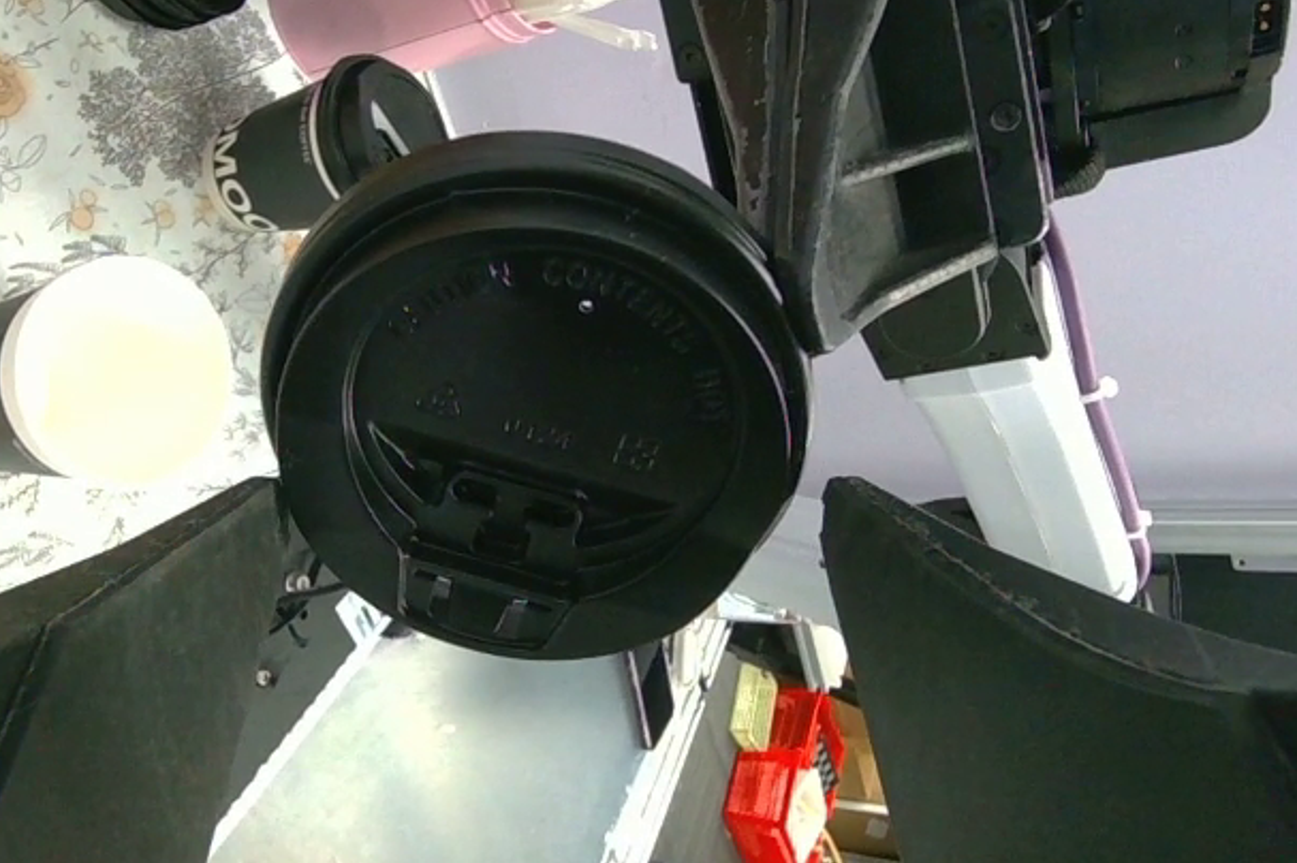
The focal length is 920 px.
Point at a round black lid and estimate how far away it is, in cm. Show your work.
Pixel: (537, 391)
Endpoints: (263, 395), (808, 395)
Size in pixels = 808 - 263 = 545 px
True size ~ 8.1 cm
Distance = focal length * true size / size in pixels = 920 * 8.1 / 545 = 13.7 cm
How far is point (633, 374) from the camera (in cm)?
13.2
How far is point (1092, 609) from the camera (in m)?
0.088
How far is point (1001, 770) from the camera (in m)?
0.088
